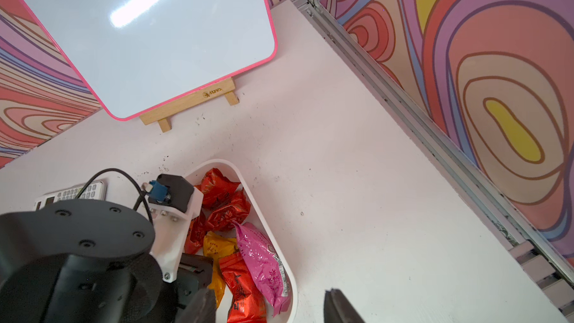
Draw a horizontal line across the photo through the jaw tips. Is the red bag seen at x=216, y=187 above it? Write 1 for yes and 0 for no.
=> 1.
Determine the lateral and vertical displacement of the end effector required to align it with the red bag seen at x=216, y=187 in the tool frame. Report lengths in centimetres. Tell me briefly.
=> Go 9.6 cm to the left and 7.6 cm down.
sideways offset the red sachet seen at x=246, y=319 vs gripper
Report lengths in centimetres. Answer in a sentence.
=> The arm's lateral step to align the jaws with the red sachet seen at x=246, y=319 is 4.2 cm to the left.
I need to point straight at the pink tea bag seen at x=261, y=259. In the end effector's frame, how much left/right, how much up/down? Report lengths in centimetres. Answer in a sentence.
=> The gripper should go 2.1 cm to the left and 13.5 cm down.
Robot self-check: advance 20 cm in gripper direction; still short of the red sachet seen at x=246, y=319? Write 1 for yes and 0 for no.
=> 0
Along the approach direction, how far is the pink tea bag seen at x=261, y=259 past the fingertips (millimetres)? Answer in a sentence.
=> The fingertips would come level with the pink tea bag seen at x=261, y=259 after a forward move of 157 mm.
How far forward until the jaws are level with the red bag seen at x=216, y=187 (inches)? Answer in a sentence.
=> The gripper's remaining advance to be level with the red bag seen at x=216, y=187 is 9.4 in.
